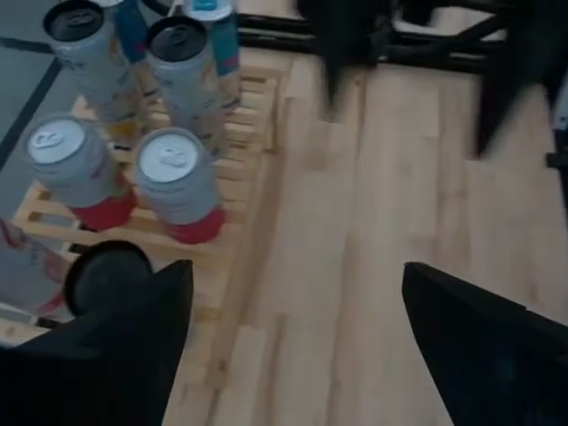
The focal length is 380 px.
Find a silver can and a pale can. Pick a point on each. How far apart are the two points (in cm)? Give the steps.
Silver can: pixel (181, 59), depth ≈ 31.4 cm
Pale can: pixel (73, 165), depth ≈ 31.9 cm
Gap across the image ≈ 12.6 cm
Depth gap = 31.9 − 31.4 = 0.5 cm
Straight-line distance = √(gap across the image² + depth gap²) = √(12.6² + 0.5²) = 12.6 cm
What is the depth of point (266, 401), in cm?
49.1
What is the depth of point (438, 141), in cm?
66.8
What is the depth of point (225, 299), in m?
0.38
